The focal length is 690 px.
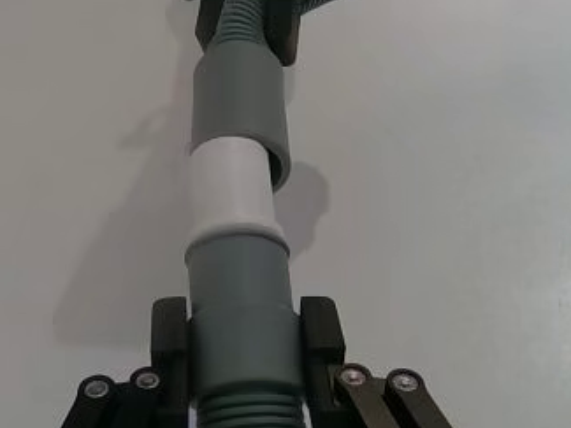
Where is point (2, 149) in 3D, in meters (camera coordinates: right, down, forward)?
(-0.155, -0.035, 0.369)

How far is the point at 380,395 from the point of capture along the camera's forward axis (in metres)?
0.139

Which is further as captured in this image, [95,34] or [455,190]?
[95,34]

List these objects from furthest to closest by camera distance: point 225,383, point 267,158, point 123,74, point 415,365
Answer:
point 123,74
point 415,365
point 267,158
point 225,383

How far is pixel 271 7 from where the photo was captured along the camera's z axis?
0.211 m

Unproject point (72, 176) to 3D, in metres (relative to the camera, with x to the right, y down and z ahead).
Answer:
(-0.109, -0.019, 0.348)

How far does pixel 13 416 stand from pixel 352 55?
239mm

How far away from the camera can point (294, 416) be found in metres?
0.142

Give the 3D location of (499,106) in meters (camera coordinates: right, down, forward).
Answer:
(0.097, -0.049, 0.329)

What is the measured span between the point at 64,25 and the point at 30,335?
21.7cm

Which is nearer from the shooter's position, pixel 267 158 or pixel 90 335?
pixel 267 158

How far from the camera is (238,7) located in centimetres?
20.5

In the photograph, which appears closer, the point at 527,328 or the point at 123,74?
the point at 527,328

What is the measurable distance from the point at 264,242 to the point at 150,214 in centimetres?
17.0

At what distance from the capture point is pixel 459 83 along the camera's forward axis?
1.118ft

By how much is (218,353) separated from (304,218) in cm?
16.8

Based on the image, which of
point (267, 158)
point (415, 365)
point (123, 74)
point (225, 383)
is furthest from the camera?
point (123, 74)

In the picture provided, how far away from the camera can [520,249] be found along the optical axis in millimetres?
285

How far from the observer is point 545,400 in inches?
9.61

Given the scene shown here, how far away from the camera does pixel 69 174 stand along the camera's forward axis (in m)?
0.349

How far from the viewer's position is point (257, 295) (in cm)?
15.5

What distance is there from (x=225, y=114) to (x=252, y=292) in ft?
0.170

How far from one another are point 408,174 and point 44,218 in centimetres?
17.6
